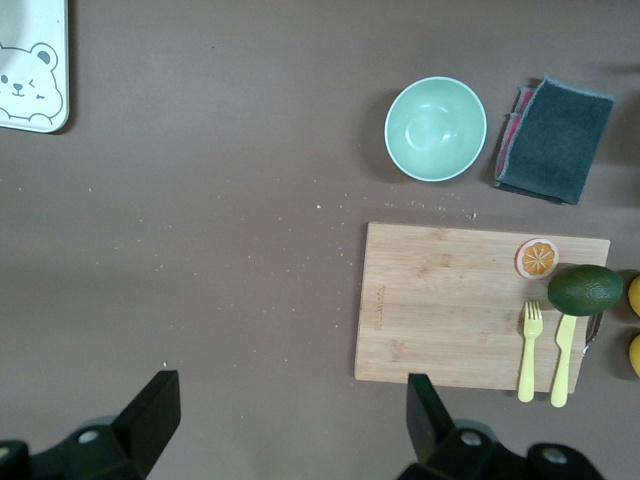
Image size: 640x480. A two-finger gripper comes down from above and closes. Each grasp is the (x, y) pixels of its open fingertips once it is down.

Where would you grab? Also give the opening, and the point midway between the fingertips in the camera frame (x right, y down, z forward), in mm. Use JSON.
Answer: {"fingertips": [[555, 314], [609, 264]], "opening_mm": 90, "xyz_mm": [339, 63, 501]}

